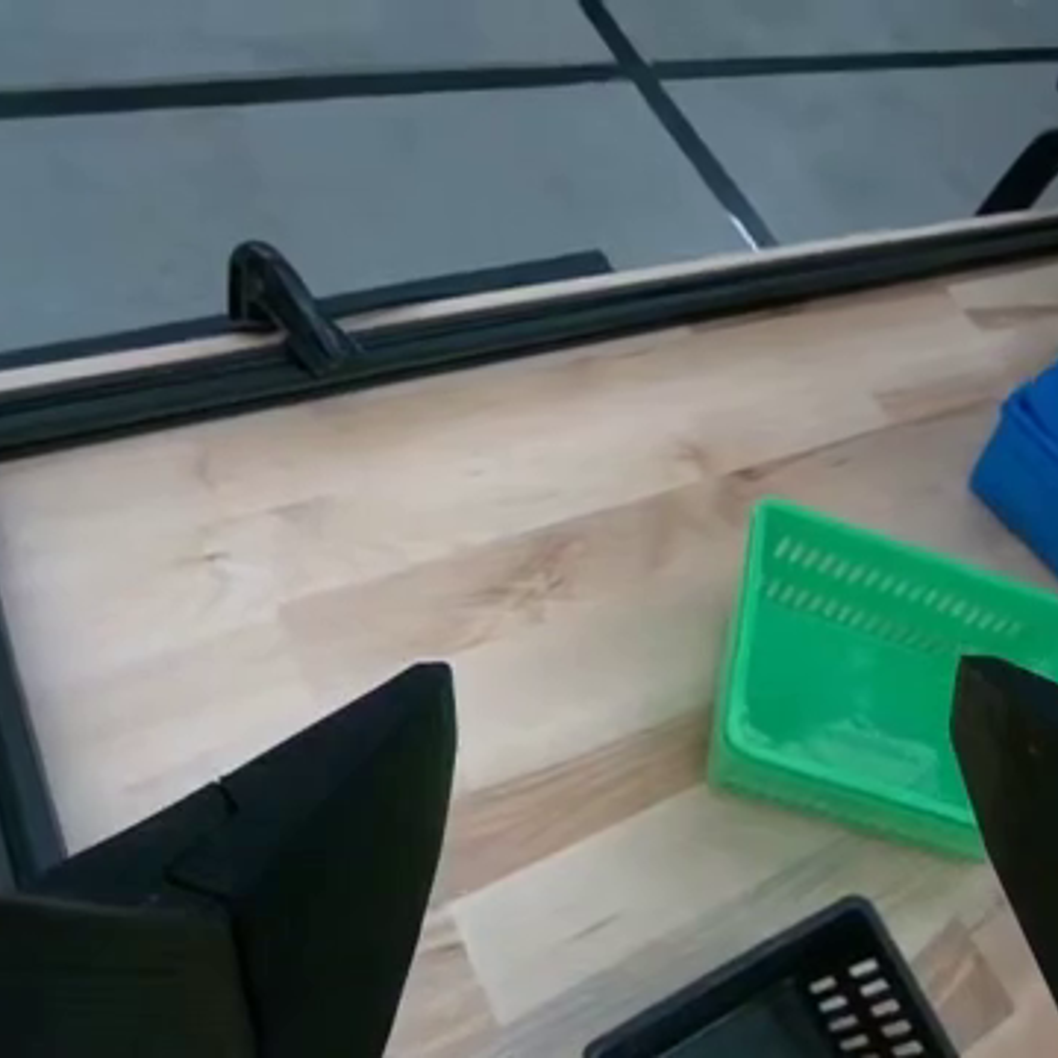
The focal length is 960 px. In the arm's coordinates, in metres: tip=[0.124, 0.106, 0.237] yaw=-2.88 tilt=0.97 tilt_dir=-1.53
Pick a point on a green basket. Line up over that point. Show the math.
Green basket: at (865, 612)
Where the gripper would land: (415, 1007)
Error right in the picture ~ 0.176 m
Error up in the picture ~ 0.163 m
Picture right, in the arm's axes = (cos(yaw), sin(yaw)) = (cos(-2.88), sin(-2.88)) = (-0.966, -0.259)
Picture up, in the arm's axes = (-sin(yaw), cos(yaw)) = (0.259, -0.966)
Move = error right * picture right + error up * picture up = 0.176 * (-0.966, -0.259) + 0.163 * (0.259, -0.966) = (-0.128, -0.203) m
Goal = tip + move = (0.124, 0.106) + (-0.128, -0.203) = (-0.004, -0.097) m
Length of the move = sqrt((-0.128)**2 + (-0.203)**2) = 0.240 m
Already lined up (within 0.02 m)? 0.240 >= 0.02, so no
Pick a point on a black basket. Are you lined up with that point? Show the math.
Black basket: at (815, 997)
Where the gripper would land: (415, 1007)
Error right in the picture ~ 0.140 m
Error up in the picture ~ 0.007 m
Picture right, in the arm's axes = (cos(yaw), sin(yaw)) = (cos(-2.88), sin(-2.88)) = (-0.966, -0.259)
Picture up, in the arm's axes = (-sin(yaw), cos(yaw)) = (0.259, -0.966)
Move = error right * picture right + error up * picture up = 0.140 * (-0.966, -0.259) + 0.007 * (0.259, -0.966) = (-0.133, -0.043) m
Goal = tip + move = (0.124, 0.106) + (-0.133, -0.043) = (-0.009, 0.063) m
Length of the move = sqrt((-0.133)**2 + (-0.043)**2) = 0.140 m
Lined up (within 0.02 m)? 0.140 >= 0.02, so no
